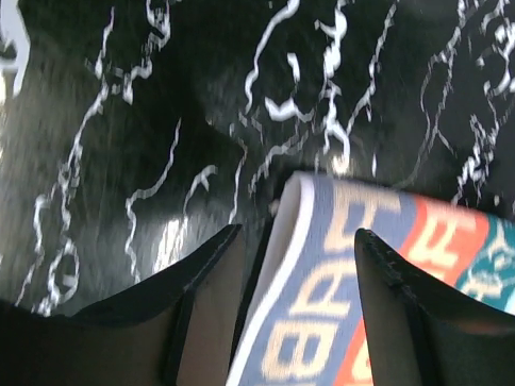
Query: What side-to-side motion aligns the claw with the lettered towel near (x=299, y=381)? Use centimetres.
Result: left: 0.1
Query: Report the depth value at the lettered towel. Use centimetres. Digits only.
Result: 23.1
